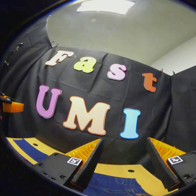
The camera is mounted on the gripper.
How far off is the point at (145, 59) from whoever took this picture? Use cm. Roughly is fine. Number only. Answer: 192
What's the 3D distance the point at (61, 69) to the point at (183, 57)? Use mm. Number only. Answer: 1953
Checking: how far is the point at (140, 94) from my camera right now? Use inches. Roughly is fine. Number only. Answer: 31
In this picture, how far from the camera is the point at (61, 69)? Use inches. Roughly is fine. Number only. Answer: 36
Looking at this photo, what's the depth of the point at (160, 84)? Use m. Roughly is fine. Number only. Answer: 0.87
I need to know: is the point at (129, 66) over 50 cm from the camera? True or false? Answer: True.
